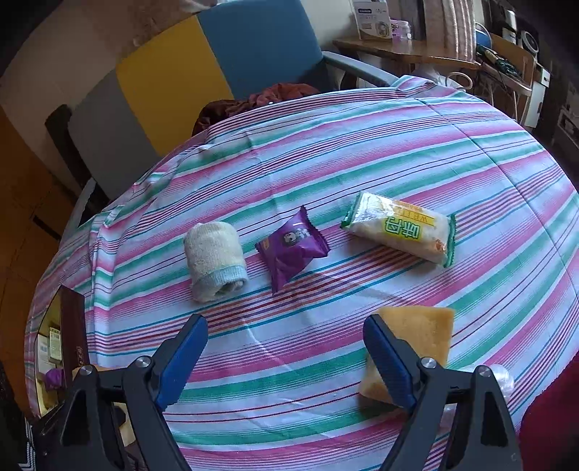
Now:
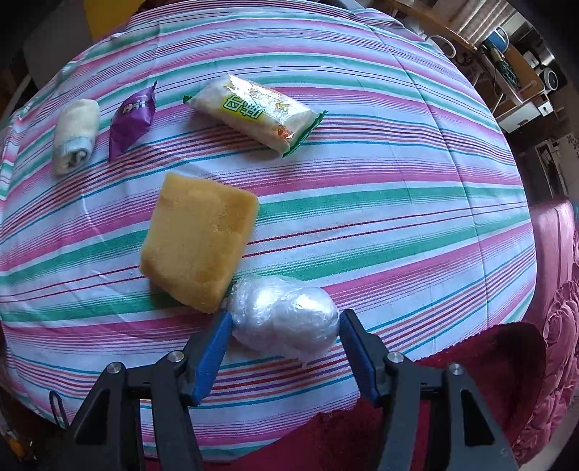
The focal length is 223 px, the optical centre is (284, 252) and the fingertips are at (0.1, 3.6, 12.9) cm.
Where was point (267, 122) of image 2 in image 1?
[426, 240]
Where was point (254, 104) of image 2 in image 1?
[410, 224]
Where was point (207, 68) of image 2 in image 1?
[333, 184]
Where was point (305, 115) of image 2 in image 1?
[445, 224]
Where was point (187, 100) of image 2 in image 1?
[346, 225]
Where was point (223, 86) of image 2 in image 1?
[372, 207]
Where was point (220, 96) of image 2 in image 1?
[377, 220]
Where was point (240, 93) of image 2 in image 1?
[391, 213]
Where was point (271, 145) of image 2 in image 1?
[430, 258]
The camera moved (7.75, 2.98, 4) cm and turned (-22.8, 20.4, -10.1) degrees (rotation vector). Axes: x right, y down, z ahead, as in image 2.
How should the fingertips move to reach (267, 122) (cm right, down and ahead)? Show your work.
Same point in image 1: (426, 240)
Lens distortion: too large to triangulate
Estimated depth ≈ 14.0 cm
Right of the camera ≈ -1.3 cm
Down from the camera ≈ -9.4 cm
Offset = (right, down, depth) - fingertips = (-1.3, -9.4, 14.0) - (0.1, 3.6, 12.9) = (-1.4, -13.0, 1.1) cm
Is that point where the fingertips would close? no
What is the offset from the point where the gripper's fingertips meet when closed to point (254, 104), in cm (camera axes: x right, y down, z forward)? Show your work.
Same point in image 1: (410, 224)
Lens distortion: too large to triangulate
Estimated depth ≈ 13.9 cm
Right of the camera ≈ -2.3 cm
Down from the camera ≈ -11.1 cm
Offset = (right, down, depth) - fingertips = (-2.3, -11.1, 13.9) - (0.1, 3.6, 12.9) = (-2.4, -14.7, 1.0) cm
Is that point where the fingertips would close? no
